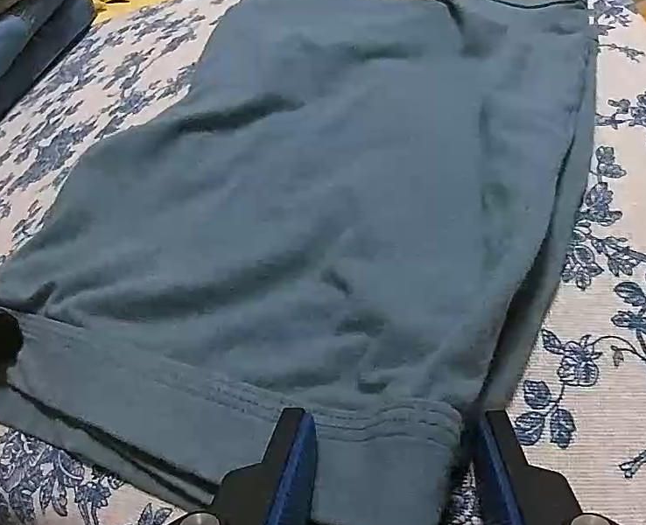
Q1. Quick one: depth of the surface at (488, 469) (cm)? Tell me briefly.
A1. I'd estimate 9.6 cm.

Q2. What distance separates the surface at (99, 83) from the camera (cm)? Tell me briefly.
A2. Around 37.5 cm.

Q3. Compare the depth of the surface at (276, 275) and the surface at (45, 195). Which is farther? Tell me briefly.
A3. The surface at (45, 195) is the more distant one.

